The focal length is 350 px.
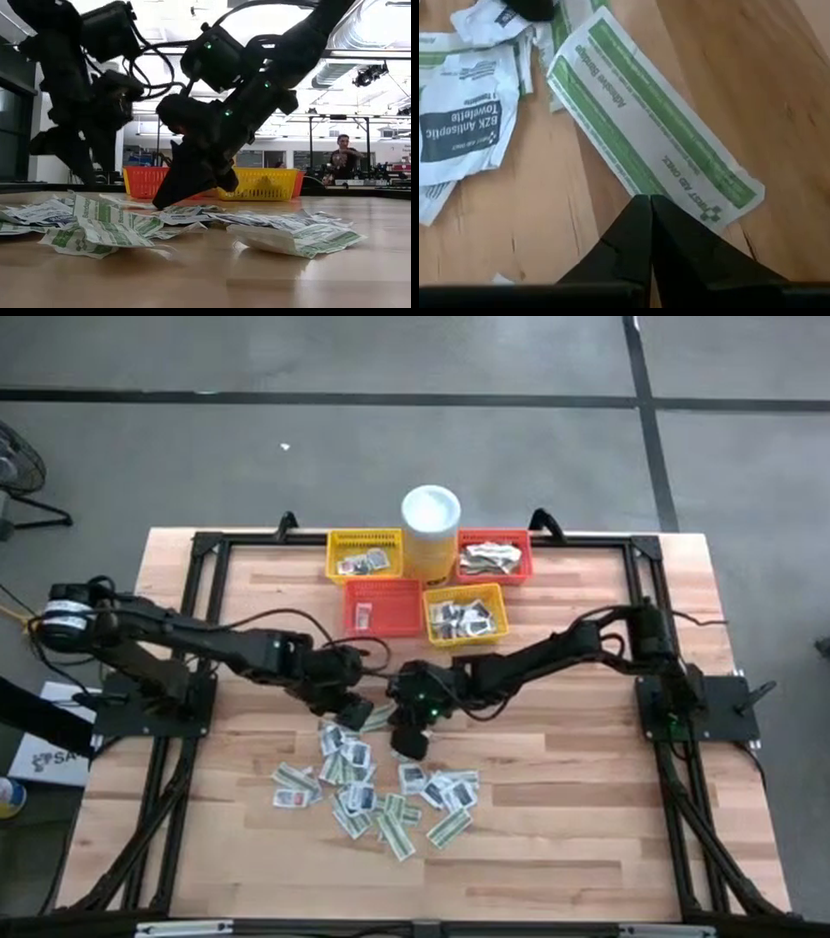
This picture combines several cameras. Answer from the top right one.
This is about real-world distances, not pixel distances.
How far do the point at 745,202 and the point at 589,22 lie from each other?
0.087m

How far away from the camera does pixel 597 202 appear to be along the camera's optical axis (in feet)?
0.401

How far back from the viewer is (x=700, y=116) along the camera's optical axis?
12.1cm

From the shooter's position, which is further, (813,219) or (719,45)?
(719,45)

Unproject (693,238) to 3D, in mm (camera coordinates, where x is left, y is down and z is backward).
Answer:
(-15, 18, -75)

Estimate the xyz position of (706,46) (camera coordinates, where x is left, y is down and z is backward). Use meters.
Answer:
(-0.030, -0.039, -0.127)

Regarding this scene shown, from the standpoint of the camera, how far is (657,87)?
12.5 cm

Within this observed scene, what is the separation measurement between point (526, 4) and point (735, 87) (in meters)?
0.072

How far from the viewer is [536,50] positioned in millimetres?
146

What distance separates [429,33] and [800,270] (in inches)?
7.19

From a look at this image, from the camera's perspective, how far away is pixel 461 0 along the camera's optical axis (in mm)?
171

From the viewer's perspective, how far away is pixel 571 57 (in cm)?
13.4

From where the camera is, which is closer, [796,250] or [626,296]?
[626,296]

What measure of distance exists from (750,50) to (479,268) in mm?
126

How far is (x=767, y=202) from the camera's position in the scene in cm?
10.7

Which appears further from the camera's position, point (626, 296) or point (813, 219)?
point (813, 219)

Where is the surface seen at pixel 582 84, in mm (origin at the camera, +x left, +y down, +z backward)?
(16, -27, -132)

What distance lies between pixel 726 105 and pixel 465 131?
102 millimetres

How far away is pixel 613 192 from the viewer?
0.399ft

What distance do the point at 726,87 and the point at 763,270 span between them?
0.074m

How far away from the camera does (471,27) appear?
155 millimetres

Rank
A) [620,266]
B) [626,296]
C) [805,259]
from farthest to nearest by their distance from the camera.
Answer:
[805,259] > [620,266] > [626,296]

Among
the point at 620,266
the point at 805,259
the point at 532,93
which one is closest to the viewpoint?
the point at 620,266
